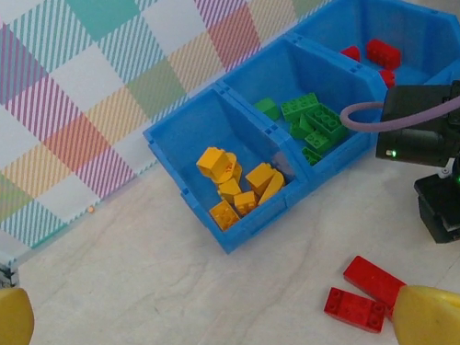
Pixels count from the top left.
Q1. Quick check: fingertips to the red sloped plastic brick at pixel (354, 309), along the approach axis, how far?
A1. Around 23.2 centimeters.

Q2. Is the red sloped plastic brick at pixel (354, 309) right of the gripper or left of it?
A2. Right.

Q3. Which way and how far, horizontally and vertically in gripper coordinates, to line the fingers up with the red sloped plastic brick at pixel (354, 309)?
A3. Right: 16.7 centimeters, down: 25.2 centimeters.

